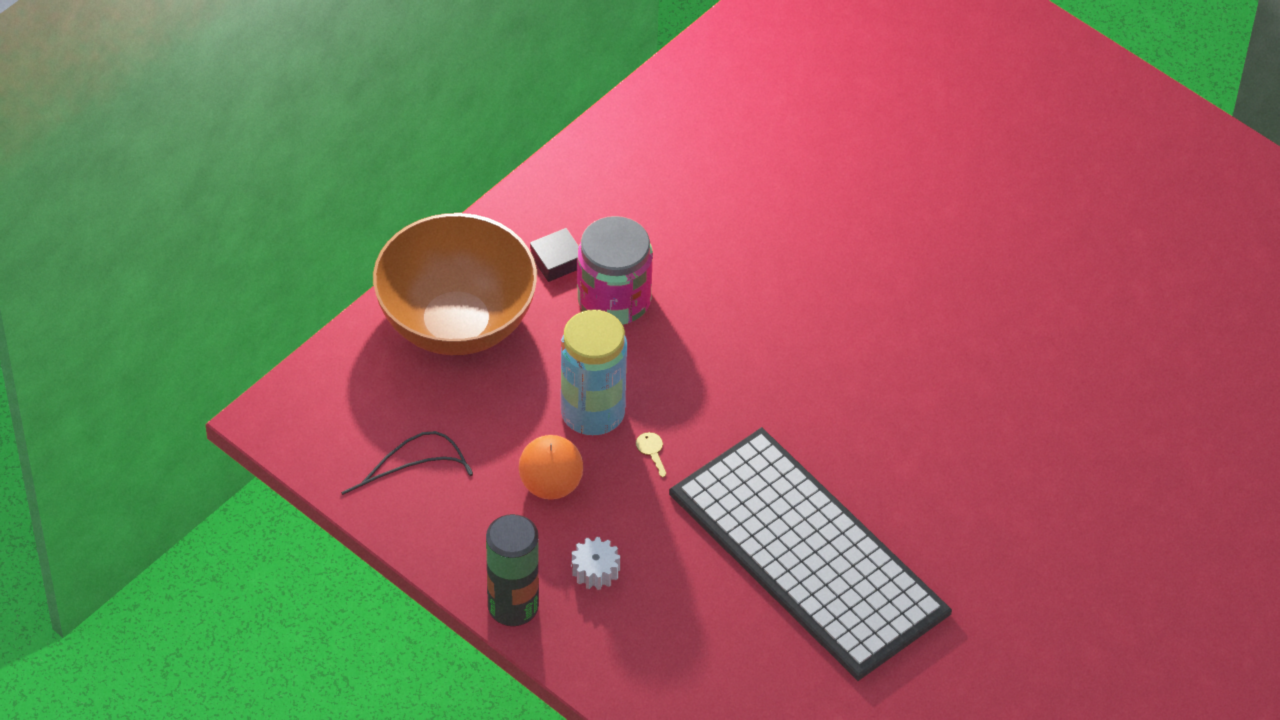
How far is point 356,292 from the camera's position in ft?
15.543

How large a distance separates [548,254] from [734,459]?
33.9cm

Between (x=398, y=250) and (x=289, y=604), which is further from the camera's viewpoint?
(x=289, y=604)

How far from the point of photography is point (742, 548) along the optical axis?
382.7 centimetres

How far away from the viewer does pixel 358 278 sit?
4.721m

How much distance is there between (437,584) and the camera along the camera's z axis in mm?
3809

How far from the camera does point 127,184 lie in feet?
13.682

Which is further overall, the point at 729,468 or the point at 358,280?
the point at 358,280

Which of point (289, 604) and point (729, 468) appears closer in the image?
point (729, 468)

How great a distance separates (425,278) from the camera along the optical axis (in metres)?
4.037

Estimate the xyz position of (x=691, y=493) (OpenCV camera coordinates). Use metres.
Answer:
(0.054, 0.141, 3.866)

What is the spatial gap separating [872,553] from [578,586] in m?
0.309

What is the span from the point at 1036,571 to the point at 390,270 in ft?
2.549

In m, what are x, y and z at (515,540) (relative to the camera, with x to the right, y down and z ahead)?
(-0.125, 0.181, 3.683)

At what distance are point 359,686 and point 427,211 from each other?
24.71 inches

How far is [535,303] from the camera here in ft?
13.248

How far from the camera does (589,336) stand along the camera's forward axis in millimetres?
3834
